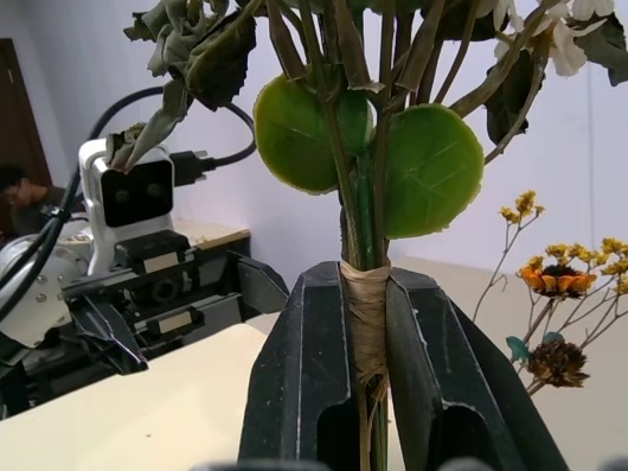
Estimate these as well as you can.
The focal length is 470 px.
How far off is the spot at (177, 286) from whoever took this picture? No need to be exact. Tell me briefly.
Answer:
Estimated at 10 inches.
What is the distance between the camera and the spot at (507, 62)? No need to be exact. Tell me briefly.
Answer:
Close to 4 inches.
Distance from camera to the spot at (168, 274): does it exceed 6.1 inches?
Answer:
yes
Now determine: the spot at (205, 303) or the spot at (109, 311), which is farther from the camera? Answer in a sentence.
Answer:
The spot at (205, 303) is further away.
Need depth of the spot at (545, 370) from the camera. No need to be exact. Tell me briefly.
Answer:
About 9 inches.
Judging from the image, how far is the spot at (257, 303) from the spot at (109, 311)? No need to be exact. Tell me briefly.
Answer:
Around 3 inches, point to point.
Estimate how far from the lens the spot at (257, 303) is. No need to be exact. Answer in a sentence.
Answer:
The camera is 10 inches from the spot at (257, 303).
